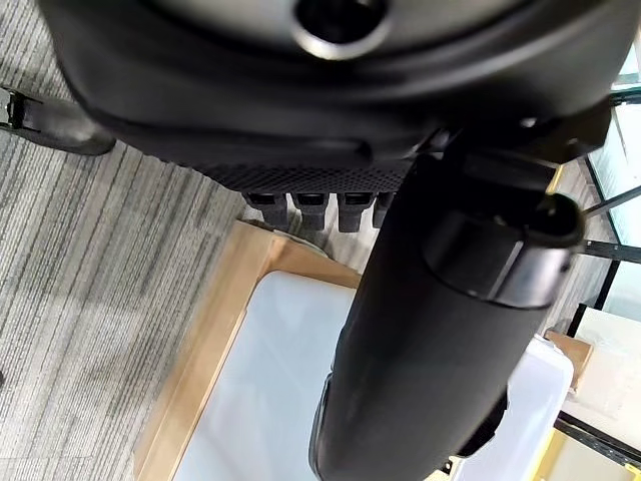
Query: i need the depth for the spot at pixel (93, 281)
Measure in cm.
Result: about 46.7 centimetres
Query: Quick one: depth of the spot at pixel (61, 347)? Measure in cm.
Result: about 46.5 centimetres
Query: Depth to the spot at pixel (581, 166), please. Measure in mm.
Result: about 1246 millimetres
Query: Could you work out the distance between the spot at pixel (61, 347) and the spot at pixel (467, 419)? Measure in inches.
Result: about 23.9 inches
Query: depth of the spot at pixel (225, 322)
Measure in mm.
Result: about 477 millimetres
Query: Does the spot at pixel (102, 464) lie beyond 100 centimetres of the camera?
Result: no
